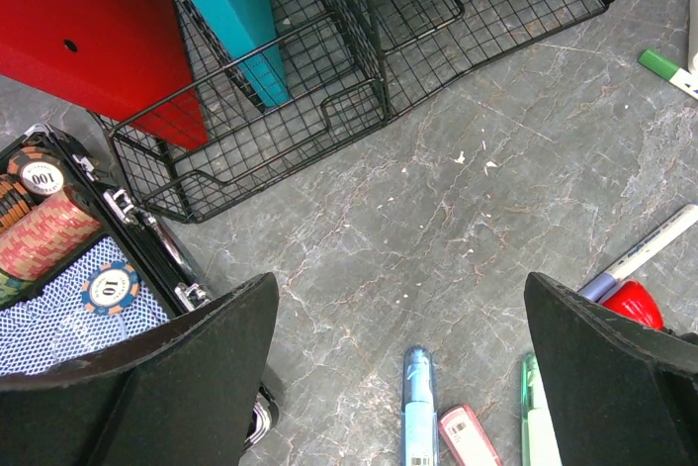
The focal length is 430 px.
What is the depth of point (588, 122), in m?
0.35
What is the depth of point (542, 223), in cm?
33.3
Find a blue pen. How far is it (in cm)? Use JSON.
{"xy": [418, 382], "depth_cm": 30.1}
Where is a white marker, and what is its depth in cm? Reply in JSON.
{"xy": [656, 240], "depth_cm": 31.6}
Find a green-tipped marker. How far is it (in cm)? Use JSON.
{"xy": [654, 60], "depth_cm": 34.8}
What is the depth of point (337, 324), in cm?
32.5
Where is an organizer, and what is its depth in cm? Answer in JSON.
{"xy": [377, 46], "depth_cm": 26.1}
